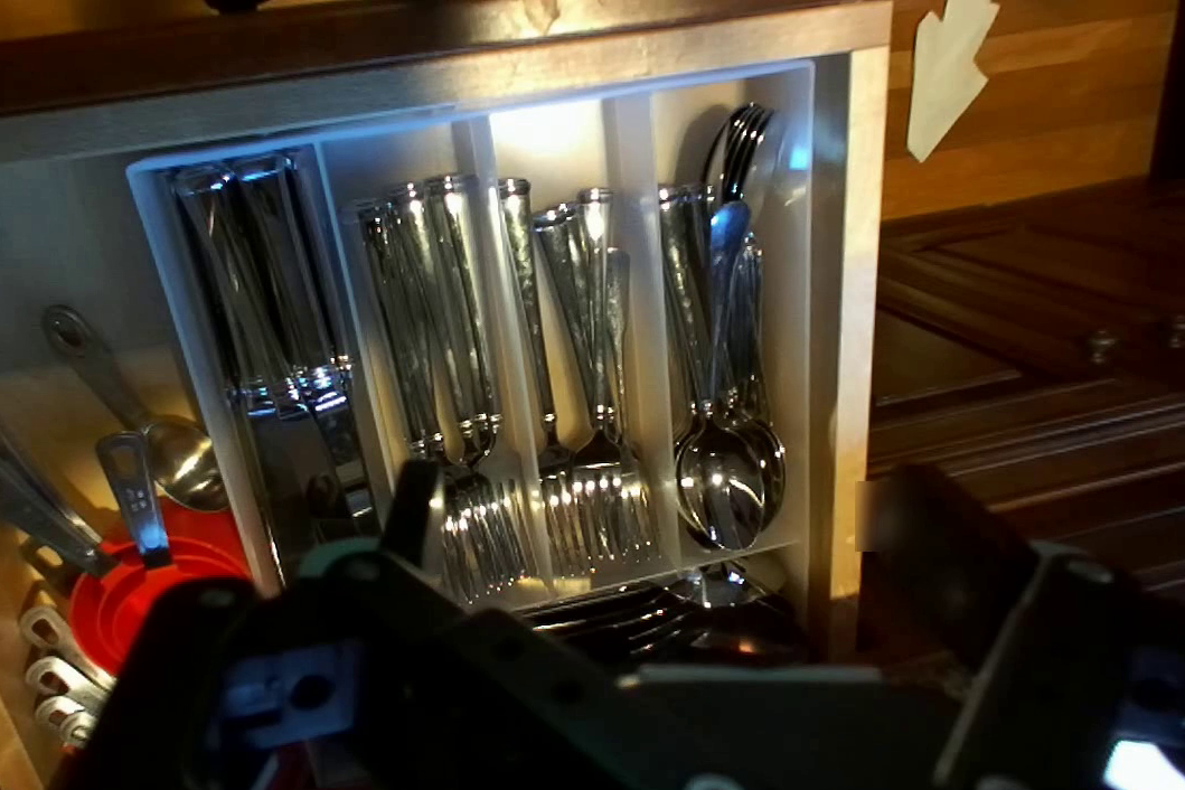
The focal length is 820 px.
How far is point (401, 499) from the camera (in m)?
0.14
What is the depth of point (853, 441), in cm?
40.5
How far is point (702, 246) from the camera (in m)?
0.39
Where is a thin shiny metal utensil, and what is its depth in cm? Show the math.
Location: (180, 445)
Edges: (63, 305), (222, 508)
Apparent span = sqrt((222 - 63)**2 + (508 - 305)**2) = 258 px
True span ~ 11.6 cm
Distance from the camera = focal length * true span / apparent span = 820 * 11.6 / 258 = 36.9 cm
